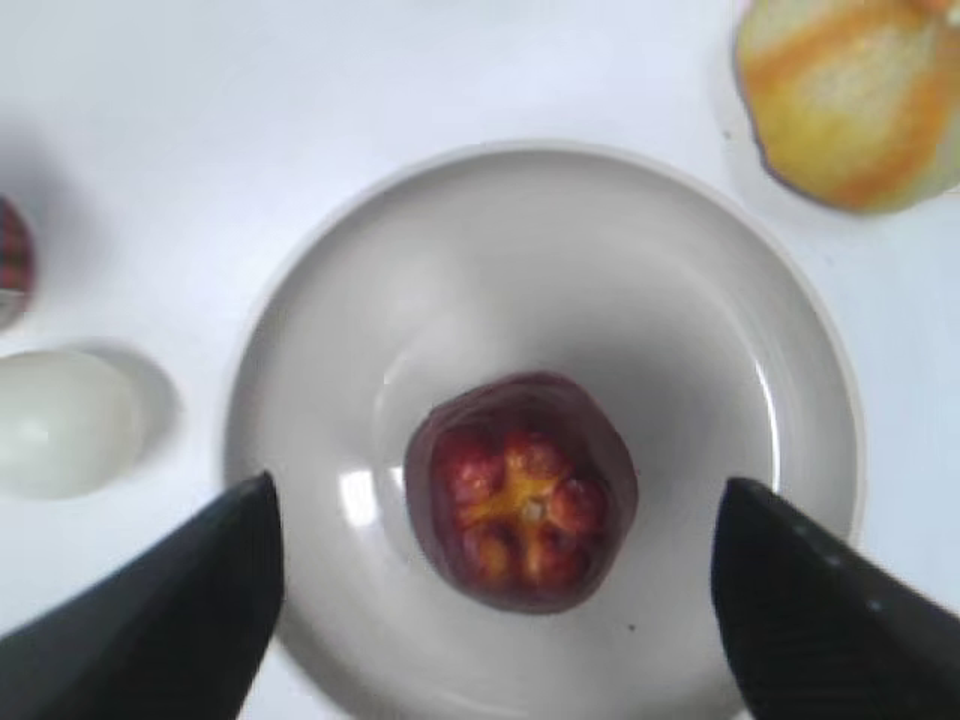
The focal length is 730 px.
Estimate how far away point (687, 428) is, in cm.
26.8
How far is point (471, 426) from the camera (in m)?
0.20
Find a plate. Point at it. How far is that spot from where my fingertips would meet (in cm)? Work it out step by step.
Where the fingertips would meet: at (498, 538), depth ≈ 12.0 cm
Plate: at (780, 345), depth ≈ 26.6 cm
Forward = object depth − fingertip depth = 26.6 − 12.0 = 14.6 cm
Right of the fingertips ≈ 10.4 cm
Down from the fingertips ≈ -3.0 cm
Straight-line distance = √(forward² + right² + down²) = √(14.6² + 10.4² + (-3.0)²) = 18.2 cm
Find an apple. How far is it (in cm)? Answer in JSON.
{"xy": [521, 512], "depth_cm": 18.3}
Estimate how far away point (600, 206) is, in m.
0.26
